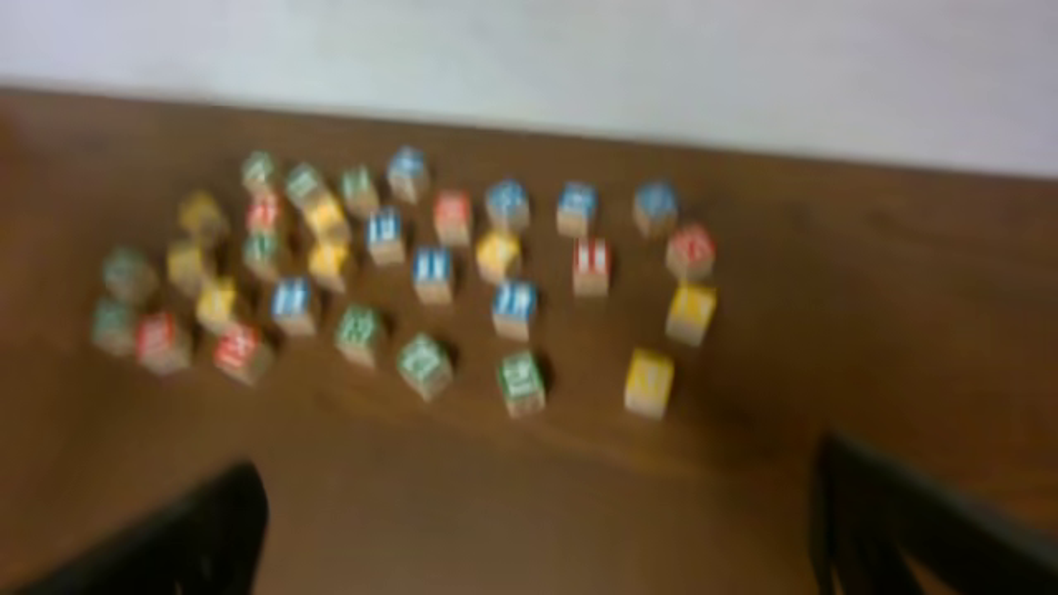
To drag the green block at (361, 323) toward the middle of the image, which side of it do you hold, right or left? Right
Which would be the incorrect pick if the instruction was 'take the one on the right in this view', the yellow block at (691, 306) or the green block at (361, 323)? The green block
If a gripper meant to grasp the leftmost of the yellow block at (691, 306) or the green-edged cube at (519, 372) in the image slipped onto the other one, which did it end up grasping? The yellow block
